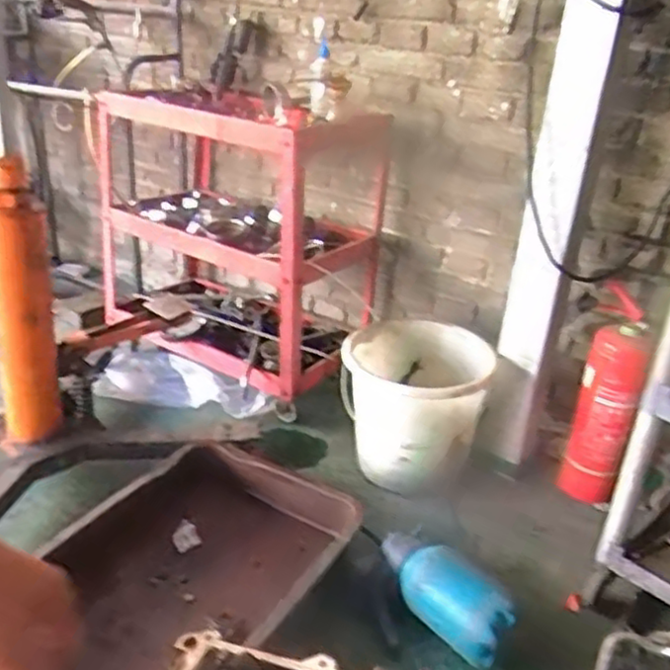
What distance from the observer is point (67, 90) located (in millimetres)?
1978

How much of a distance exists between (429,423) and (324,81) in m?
0.78

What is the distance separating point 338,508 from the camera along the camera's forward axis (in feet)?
4.49

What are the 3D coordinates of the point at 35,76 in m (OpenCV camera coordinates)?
(-0.868, -0.748, 1.997)

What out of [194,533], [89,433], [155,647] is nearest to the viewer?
[155,647]

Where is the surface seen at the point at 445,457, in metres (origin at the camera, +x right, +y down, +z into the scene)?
(0.230, 0.254, 1.439)

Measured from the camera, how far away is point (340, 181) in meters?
1.78

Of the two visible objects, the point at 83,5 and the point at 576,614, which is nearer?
the point at 576,614

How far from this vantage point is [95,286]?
2346mm

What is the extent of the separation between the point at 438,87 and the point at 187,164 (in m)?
0.82

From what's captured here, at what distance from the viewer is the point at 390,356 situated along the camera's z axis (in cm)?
169.8

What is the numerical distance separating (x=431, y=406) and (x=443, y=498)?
23.4 centimetres

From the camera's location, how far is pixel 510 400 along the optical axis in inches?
59.37

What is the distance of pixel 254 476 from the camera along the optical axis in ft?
4.73

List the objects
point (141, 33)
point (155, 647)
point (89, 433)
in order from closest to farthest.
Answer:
1. point (155, 647)
2. point (89, 433)
3. point (141, 33)

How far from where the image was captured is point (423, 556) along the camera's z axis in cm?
119.5

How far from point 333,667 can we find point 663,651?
78.6 cm

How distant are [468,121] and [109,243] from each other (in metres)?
1.23

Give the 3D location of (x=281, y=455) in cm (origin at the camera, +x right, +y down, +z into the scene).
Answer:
(-12.7, 28.4, 163.0)

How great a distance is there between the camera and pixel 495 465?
5.137 ft

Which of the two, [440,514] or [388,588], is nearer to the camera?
[388,588]

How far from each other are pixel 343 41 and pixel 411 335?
724mm

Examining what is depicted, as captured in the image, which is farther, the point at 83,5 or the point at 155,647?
the point at 83,5
